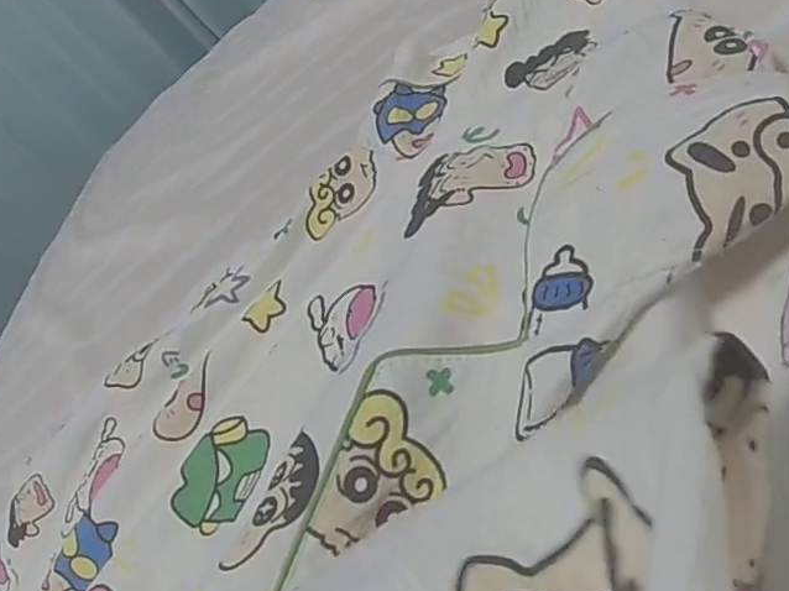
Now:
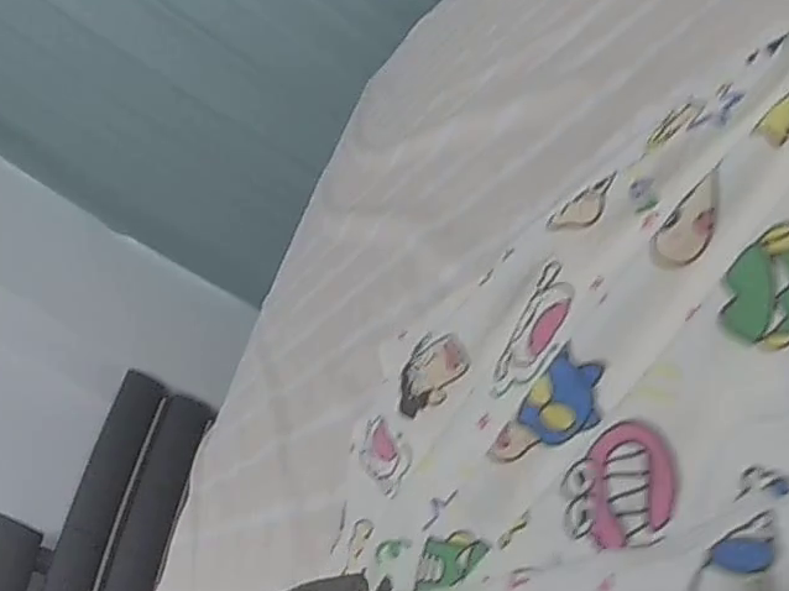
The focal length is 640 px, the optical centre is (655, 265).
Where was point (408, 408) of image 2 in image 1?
[13, 537]
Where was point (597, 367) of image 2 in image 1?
[112, 527]
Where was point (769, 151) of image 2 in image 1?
[252, 339]
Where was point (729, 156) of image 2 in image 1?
[223, 340]
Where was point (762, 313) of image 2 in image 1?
[204, 499]
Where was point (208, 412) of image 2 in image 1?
out of view
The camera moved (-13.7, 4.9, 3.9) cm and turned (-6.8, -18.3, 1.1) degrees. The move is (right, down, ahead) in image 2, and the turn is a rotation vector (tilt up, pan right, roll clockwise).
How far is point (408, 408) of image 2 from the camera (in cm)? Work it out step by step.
In image 1: (13, 537)
Lens distortion: too large to triangulate
Depth: about 35.0 cm
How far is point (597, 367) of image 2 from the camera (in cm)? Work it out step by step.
In image 1: (112, 527)
Lens distortion: too large to triangulate
Depth: about 26.2 cm
